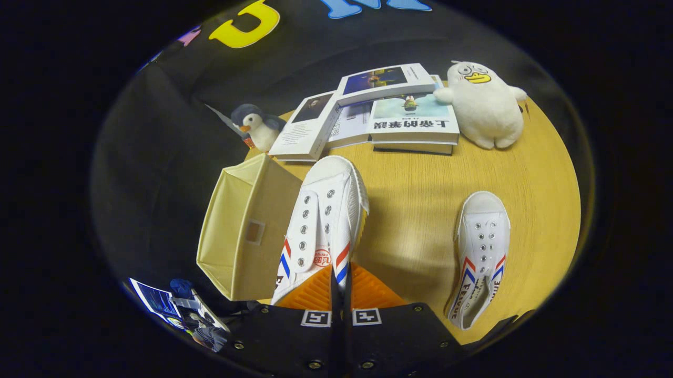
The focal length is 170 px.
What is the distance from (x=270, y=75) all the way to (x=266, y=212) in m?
0.706

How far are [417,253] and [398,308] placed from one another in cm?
20.9

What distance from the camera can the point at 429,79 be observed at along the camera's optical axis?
0.252m

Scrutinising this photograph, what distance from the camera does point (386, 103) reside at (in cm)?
31.2

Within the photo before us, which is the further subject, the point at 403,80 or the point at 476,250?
the point at 403,80

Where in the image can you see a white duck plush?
(483,105)

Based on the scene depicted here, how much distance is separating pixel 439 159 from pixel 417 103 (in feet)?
0.454

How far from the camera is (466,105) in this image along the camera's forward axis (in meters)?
0.196

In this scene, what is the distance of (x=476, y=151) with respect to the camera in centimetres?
25.1

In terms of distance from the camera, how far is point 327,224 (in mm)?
146

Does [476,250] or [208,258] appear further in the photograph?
[208,258]

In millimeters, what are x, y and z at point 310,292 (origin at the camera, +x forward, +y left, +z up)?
(93, 20, -71)

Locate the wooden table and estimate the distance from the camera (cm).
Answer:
[420, 210], 27.2 cm

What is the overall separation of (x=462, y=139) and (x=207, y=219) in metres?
0.577

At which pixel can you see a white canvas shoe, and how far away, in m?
[323,220], 0.150 m

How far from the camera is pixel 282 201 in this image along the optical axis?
0.273m

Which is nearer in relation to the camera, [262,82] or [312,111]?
[312,111]

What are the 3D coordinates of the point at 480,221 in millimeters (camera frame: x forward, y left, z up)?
(178, -189, -40)

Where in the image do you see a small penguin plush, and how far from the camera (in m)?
(257, 128), 0.448 m

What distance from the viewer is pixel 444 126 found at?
0.229 m

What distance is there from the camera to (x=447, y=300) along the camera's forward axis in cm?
18.4

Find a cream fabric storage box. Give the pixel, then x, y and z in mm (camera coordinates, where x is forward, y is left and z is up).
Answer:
[244, 231], at (202, 132, -55)
